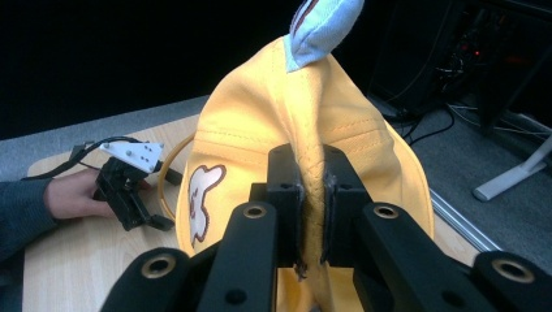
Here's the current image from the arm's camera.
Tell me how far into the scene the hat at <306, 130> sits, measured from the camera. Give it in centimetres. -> About 9.5 cm.
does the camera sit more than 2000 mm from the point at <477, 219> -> No.
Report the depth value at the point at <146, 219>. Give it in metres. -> About 0.406 m.
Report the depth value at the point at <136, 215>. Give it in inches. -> About 15.8 in.
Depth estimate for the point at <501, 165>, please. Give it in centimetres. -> About 146.8 cm.
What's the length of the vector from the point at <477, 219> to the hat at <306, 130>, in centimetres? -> About 145.3 cm.
